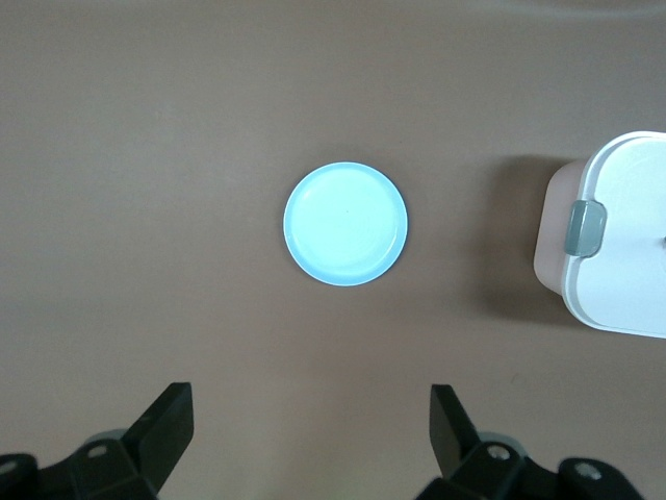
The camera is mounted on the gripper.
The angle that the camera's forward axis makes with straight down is 7°.
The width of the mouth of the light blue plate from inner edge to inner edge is 16.7 centimeters.
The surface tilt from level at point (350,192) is 3°.
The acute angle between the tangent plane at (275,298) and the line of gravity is 90°.
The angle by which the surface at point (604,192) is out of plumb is 89°.
